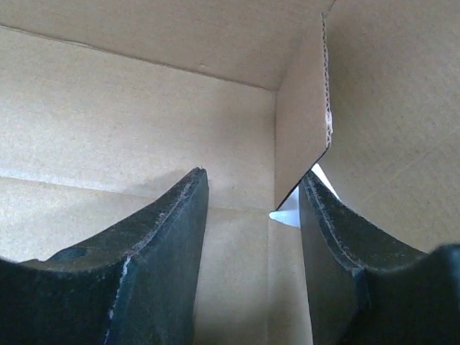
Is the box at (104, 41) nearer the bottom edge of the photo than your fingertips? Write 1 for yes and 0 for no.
0
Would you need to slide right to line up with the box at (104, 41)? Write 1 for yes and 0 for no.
0
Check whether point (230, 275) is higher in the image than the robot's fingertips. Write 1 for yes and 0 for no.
0
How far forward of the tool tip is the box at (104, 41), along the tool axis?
~5.0 cm
